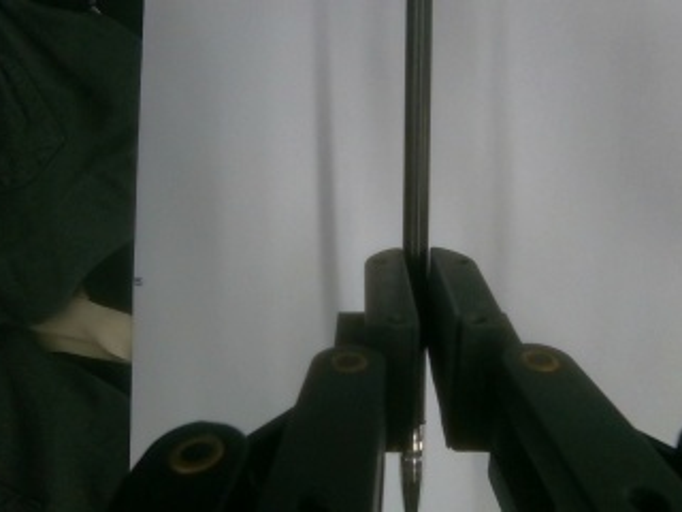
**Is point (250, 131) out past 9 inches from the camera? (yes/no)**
No.

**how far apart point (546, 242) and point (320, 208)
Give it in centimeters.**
8.8 centimeters.

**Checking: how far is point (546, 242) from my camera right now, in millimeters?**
174 millimeters.

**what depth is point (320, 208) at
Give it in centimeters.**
17.5 centimeters.

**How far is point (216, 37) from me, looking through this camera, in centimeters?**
17.9 centimeters.

